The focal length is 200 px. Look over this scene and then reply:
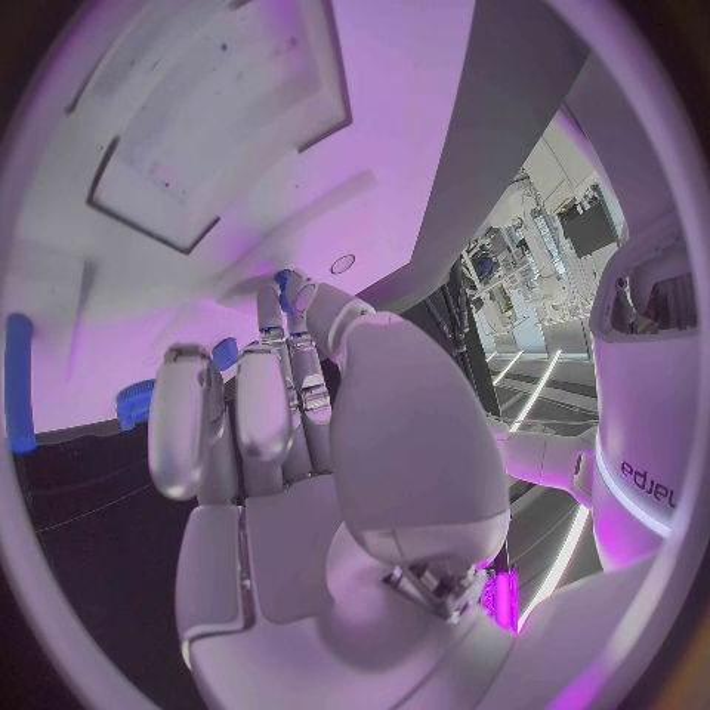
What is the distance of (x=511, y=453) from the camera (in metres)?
0.330

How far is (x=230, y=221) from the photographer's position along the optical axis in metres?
0.073

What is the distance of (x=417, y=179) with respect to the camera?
0.106 metres

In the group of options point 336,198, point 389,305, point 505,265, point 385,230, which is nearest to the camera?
point 336,198

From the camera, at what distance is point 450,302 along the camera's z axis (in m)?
0.646

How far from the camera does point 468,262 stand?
7.551 feet

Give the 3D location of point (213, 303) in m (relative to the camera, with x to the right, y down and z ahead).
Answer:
(-0.088, -0.027, 0.110)

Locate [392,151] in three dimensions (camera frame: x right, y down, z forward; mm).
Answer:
(22, -83, 79)

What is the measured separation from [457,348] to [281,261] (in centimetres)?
65.9

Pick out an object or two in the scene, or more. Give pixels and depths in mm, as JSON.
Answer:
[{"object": "board", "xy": [178, 296], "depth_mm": 87}]

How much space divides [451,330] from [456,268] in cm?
17.6

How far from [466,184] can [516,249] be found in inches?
131.13

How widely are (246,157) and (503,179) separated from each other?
0.246 m

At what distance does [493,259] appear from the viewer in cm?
239.1

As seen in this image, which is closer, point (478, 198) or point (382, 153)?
point (382, 153)

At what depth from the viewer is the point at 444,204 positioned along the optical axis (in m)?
0.149

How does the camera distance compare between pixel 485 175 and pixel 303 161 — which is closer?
pixel 303 161

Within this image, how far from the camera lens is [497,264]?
242.5cm
